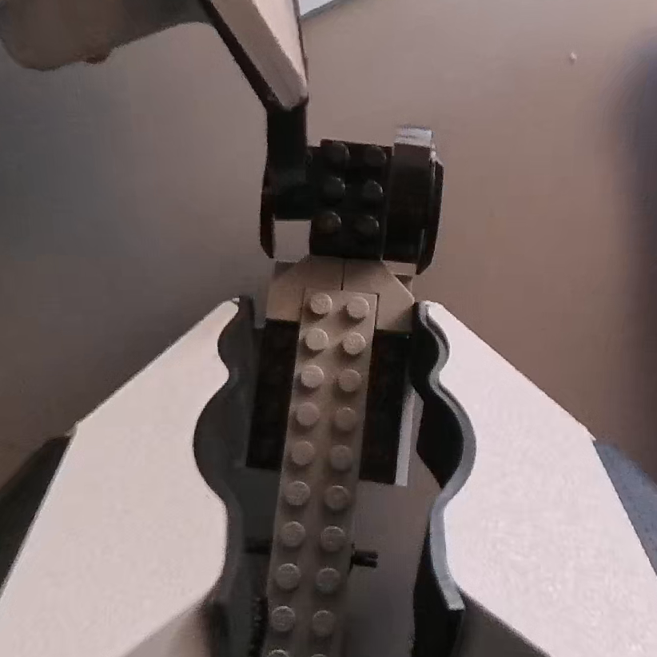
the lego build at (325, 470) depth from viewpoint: 129 millimetres.
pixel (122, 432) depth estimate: 94 millimetres.
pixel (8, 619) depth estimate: 67 millimetres.
